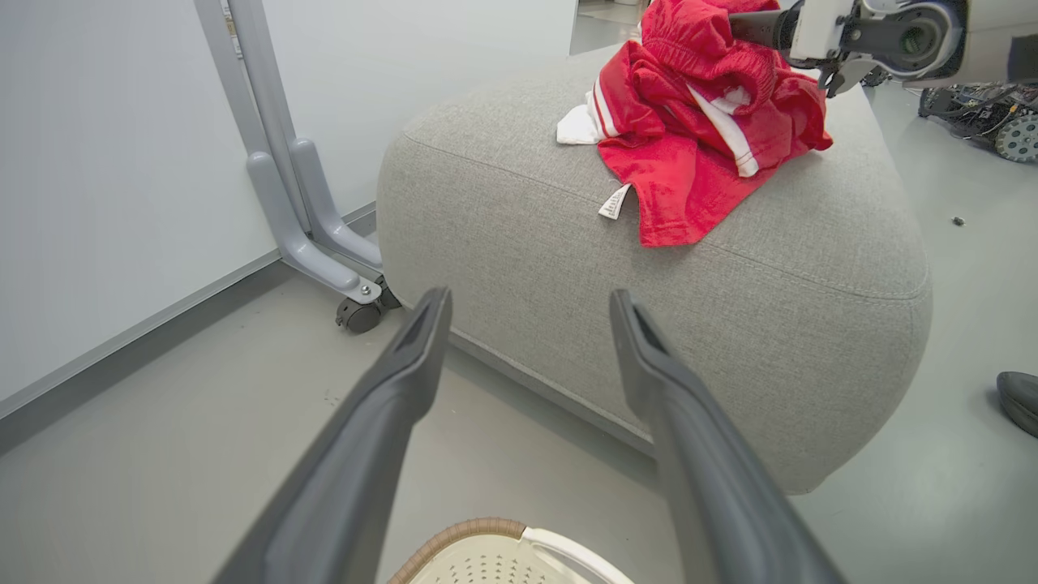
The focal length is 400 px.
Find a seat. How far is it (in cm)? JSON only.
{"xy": [729, 324], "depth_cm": 30.3}
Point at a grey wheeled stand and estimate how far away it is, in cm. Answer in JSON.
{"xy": [300, 219], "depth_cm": 65.8}
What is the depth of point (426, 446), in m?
0.50
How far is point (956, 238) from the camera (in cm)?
100.6
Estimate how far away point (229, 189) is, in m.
0.55
